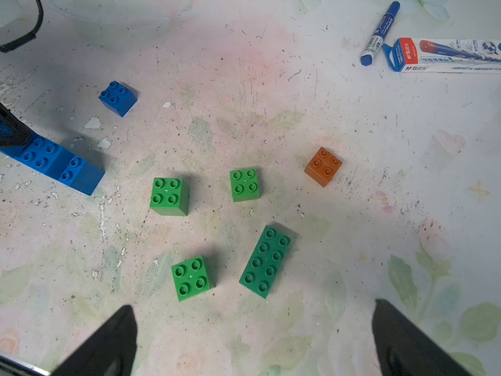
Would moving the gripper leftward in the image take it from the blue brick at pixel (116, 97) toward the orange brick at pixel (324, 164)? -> No
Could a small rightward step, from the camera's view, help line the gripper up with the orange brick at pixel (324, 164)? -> Yes
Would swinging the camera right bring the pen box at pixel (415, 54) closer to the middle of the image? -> Yes
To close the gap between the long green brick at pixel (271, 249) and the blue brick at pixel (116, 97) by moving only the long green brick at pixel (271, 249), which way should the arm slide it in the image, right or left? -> Left
